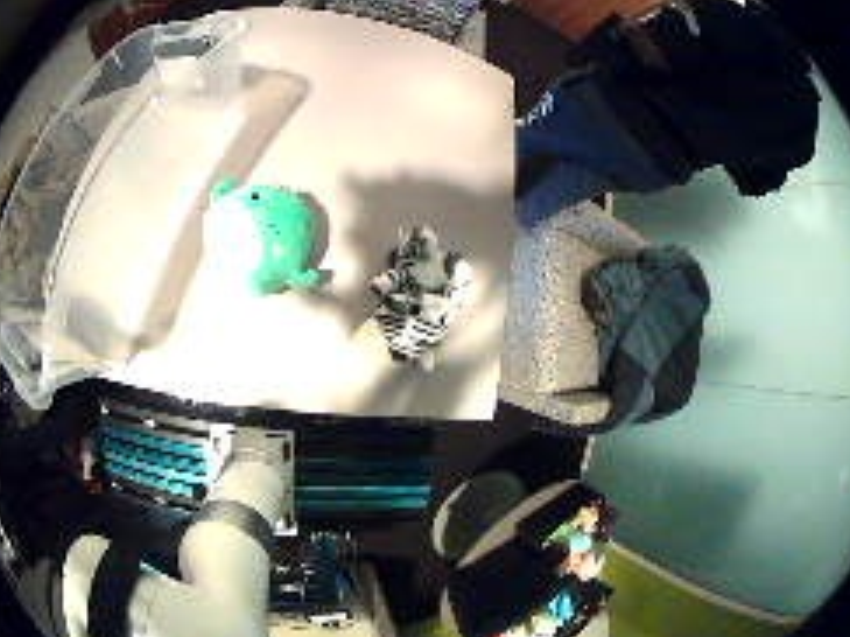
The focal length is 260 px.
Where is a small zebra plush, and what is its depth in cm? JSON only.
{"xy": [421, 295], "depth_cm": 31.4}
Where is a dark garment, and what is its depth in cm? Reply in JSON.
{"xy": [655, 323], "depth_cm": 89.9}
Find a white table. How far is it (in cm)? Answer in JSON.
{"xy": [393, 113], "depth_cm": 34.8}
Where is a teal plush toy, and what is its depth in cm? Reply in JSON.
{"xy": [278, 232], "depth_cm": 23.3}
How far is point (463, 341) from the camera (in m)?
0.409
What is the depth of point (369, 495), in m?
0.400
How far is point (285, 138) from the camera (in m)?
0.290
